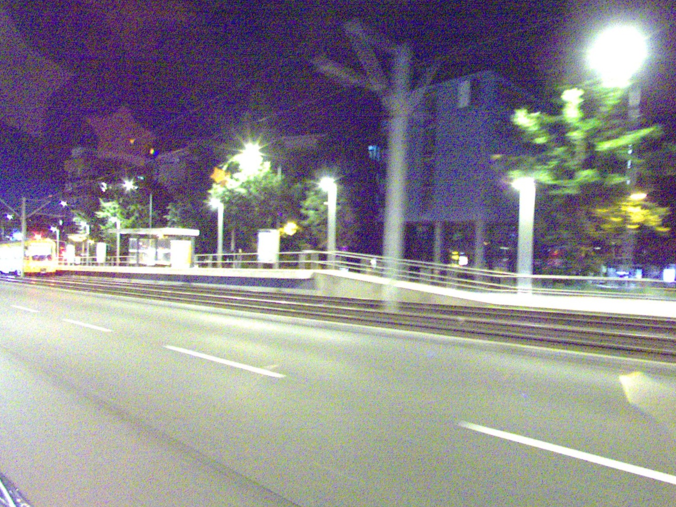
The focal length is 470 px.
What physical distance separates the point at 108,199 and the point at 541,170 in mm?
65805

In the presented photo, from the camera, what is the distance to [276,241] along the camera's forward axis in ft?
88.2

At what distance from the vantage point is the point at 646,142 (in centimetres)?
2411

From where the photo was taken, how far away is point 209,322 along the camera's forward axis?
11.6 meters

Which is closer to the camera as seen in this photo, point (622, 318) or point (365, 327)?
point (365, 327)

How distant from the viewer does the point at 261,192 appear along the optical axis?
44043mm

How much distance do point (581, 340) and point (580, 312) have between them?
17.5 ft

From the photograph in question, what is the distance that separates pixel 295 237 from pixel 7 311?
123 feet

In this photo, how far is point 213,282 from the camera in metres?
28.2

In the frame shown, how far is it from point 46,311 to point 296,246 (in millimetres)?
38122

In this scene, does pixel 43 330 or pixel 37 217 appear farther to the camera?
pixel 37 217

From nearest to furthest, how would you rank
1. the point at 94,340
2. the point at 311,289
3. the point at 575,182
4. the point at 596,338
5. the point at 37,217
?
the point at 596,338 < the point at 94,340 < the point at 311,289 < the point at 575,182 < the point at 37,217

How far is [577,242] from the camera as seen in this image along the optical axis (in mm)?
24883

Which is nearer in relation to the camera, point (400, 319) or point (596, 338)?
point (596, 338)

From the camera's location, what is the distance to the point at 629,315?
12.2 m

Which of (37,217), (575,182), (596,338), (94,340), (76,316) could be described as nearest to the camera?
(596,338)

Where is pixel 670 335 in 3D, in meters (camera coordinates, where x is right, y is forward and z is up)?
(6.51, 8.69, -1.57)

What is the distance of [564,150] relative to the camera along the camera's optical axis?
78.9 feet

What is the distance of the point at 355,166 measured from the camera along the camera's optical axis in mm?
71395

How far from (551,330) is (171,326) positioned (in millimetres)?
8186

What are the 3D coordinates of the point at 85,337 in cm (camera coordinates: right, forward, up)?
(-498, 962, -162)

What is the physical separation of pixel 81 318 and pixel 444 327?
9666 millimetres

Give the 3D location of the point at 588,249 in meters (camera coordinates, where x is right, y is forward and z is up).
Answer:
(13.82, 24.82, 0.23)
